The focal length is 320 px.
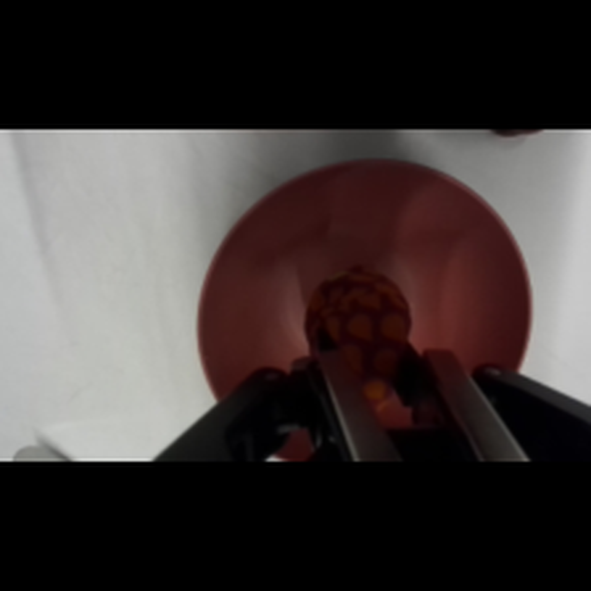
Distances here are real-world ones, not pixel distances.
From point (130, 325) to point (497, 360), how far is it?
0.770ft

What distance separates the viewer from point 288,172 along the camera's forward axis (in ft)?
0.66

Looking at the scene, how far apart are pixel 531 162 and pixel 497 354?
124 mm

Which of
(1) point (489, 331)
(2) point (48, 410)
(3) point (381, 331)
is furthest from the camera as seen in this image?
(2) point (48, 410)

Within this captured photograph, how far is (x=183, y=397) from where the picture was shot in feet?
0.79

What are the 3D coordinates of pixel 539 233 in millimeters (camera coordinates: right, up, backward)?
(161, 44, -211)

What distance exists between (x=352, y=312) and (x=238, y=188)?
0.402 ft

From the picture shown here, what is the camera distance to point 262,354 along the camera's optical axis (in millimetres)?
210

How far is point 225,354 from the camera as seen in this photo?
0.18m

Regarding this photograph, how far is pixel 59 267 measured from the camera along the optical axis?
0.703 feet

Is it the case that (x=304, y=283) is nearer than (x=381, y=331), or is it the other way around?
(x=381, y=331)

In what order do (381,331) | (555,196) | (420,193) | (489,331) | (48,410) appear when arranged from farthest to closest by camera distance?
(48,410) > (555,196) > (489,331) > (420,193) > (381,331)

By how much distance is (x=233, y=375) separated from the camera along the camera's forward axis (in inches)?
7.34

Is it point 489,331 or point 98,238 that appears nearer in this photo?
point 489,331

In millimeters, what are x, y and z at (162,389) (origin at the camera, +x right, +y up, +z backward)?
(-100, -67, -238)

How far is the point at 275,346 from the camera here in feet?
0.72

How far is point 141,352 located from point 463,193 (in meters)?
0.22

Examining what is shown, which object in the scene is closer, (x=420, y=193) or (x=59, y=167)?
(x=420, y=193)

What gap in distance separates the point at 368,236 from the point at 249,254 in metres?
0.08

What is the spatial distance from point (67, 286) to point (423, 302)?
0.797ft

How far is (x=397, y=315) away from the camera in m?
0.13

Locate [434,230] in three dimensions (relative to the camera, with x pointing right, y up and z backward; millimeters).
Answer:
(79, 40, -184)

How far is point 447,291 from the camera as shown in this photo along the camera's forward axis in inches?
8.01
